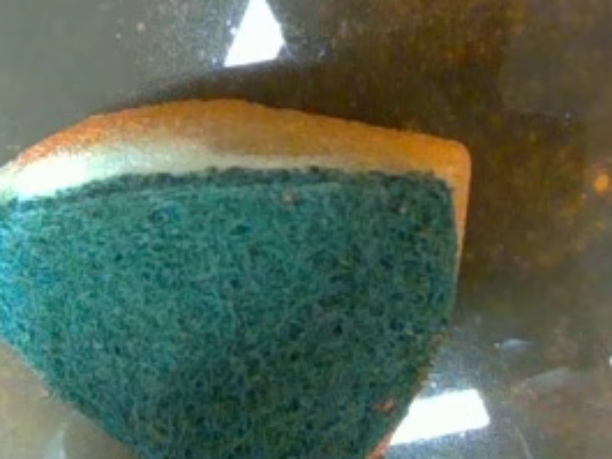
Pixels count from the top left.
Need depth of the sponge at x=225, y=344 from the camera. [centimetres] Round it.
About 7 centimetres.
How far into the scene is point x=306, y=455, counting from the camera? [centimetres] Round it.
About 8 centimetres.
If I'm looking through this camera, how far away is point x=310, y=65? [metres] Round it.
About 0.10 metres.
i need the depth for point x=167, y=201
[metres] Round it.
About 0.07 metres.
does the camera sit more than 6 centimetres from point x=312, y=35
Yes.
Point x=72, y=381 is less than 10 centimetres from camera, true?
Yes.
